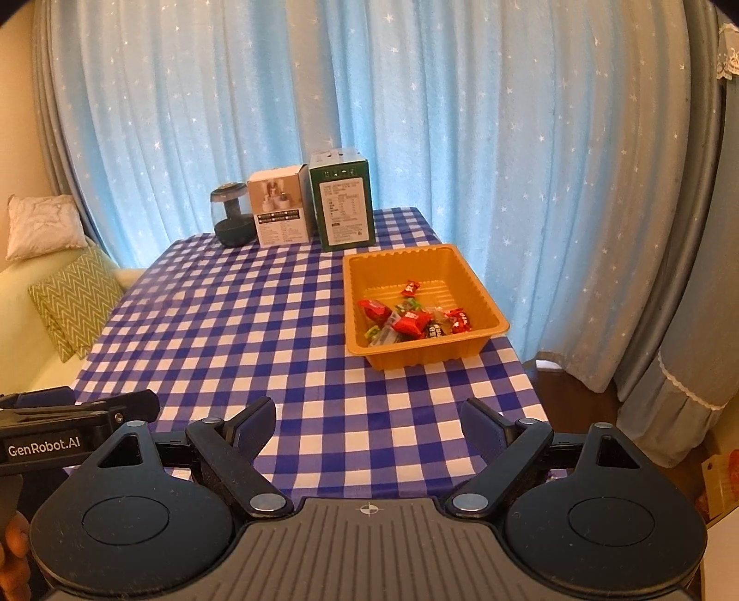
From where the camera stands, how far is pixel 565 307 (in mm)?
1198

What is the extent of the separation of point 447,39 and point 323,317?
0.85 meters

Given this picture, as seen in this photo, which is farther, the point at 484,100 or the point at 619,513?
the point at 484,100

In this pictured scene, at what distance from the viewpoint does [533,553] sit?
4.1 centimetres

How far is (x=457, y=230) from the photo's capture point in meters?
1.08

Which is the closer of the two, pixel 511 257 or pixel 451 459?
pixel 451 459

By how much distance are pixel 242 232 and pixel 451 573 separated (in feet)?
3.09

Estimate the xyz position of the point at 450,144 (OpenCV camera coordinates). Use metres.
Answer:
(0.247, -0.530, 0.929)

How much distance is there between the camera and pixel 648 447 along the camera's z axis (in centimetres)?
94.0

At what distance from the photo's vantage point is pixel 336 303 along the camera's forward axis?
2.066ft

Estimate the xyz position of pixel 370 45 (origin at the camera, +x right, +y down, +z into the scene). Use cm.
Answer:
(0.8, -77.0, 74.9)

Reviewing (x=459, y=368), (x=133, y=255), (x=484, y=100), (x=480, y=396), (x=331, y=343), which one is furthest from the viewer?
(x=133, y=255)

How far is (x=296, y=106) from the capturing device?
0.84m

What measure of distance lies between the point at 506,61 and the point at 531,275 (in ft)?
2.25

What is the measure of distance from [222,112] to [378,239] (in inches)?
28.05

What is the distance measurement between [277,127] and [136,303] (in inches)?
28.06

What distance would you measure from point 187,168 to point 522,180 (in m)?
1.16

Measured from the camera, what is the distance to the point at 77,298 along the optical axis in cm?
107.2

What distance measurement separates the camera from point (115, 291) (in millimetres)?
1244

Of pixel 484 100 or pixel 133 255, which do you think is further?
pixel 133 255

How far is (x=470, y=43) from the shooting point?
69.7 centimetres

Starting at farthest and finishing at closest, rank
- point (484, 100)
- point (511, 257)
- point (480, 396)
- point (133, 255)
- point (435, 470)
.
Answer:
point (133, 255), point (511, 257), point (484, 100), point (480, 396), point (435, 470)

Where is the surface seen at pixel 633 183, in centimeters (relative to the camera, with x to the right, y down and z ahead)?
(86.5, -44.6, 81.6)
